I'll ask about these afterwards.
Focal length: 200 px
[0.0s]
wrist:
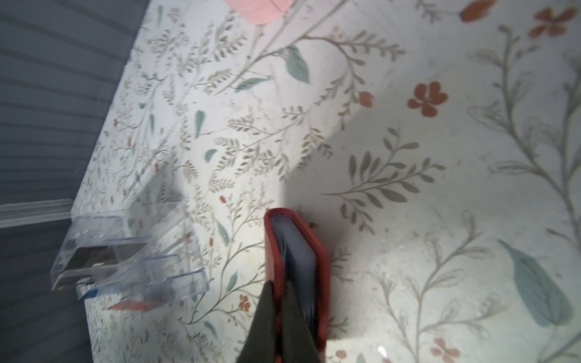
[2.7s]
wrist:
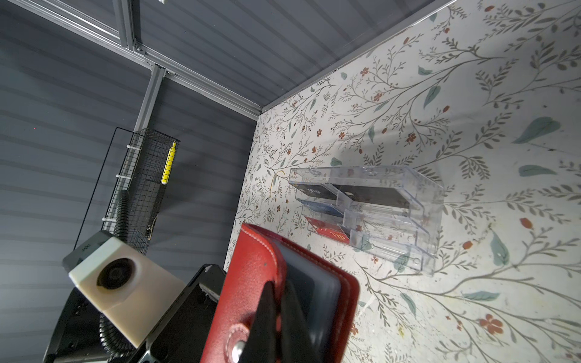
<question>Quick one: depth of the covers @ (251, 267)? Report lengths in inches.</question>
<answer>That's 4.3 inches.</answer>
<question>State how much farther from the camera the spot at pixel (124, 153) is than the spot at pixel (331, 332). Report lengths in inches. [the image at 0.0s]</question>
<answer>Depth difference is 8.8 inches.</answer>
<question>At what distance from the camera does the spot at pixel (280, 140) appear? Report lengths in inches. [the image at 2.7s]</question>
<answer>Roughly 25.0 inches.</answer>
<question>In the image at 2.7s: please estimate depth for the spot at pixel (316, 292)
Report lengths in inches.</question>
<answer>It's 3.5 inches away.</answer>
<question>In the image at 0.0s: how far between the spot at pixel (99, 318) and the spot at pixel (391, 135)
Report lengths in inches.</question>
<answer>Roughly 28.8 inches.</answer>
